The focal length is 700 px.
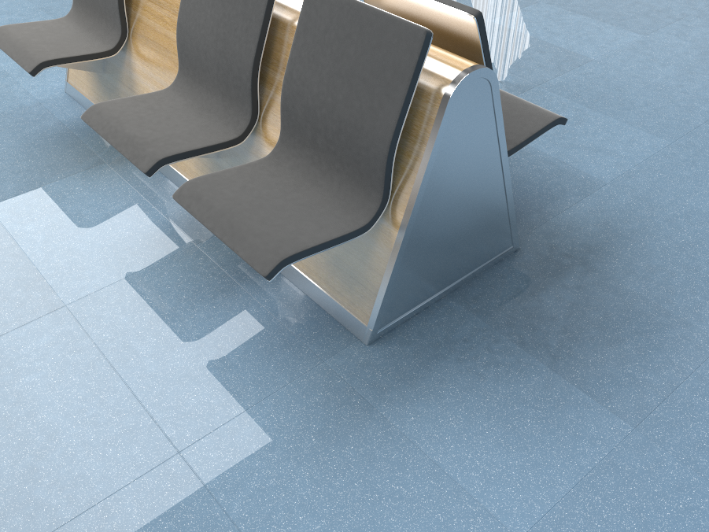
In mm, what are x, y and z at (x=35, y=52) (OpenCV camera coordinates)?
(-1302, -871, 2821)

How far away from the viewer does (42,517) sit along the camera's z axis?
171 centimetres

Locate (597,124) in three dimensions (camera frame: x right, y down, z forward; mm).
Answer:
(1115, -648, 3201)

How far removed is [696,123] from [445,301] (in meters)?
1.75

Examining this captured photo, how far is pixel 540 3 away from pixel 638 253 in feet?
8.22

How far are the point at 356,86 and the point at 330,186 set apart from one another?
31 cm

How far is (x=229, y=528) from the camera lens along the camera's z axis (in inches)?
66.3

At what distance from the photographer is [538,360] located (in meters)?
2.10

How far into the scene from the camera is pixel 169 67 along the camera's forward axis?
2.74 m

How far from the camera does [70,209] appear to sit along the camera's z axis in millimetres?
2686

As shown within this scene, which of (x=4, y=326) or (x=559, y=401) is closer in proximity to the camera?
(x=559, y=401)

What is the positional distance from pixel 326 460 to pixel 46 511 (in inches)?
27.6

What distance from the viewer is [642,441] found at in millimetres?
1879

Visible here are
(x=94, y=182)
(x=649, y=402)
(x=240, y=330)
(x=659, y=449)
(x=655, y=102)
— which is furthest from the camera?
(x=655, y=102)

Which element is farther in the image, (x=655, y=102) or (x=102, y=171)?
(x=655, y=102)

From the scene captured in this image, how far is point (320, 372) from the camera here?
2.06 metres

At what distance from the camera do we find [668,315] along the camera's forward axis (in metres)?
2.25

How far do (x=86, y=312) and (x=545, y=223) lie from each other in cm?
166

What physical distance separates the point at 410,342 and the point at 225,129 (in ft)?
3.17

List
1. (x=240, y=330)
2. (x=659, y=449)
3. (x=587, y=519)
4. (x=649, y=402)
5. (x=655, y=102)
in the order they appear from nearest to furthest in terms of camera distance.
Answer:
1. (x=587, y=519)
2. (x=659, y=449)
3. (x=649, y=402)
4. (x=240, y=330)
5. (x=655, y=102)

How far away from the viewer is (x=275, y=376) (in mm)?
2048

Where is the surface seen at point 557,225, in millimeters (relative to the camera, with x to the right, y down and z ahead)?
(759, -152, 2615)

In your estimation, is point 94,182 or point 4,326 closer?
point 4,326
